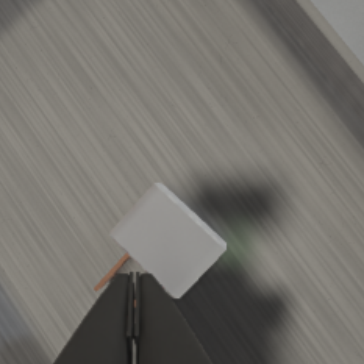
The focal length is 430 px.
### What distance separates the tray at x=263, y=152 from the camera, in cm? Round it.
15

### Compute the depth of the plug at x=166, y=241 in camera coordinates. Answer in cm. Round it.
13

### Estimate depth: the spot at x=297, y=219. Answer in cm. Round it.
14

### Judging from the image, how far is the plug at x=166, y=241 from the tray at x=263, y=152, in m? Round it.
0.04

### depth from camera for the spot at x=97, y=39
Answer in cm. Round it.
16

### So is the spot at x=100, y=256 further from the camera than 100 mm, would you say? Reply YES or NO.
YES.

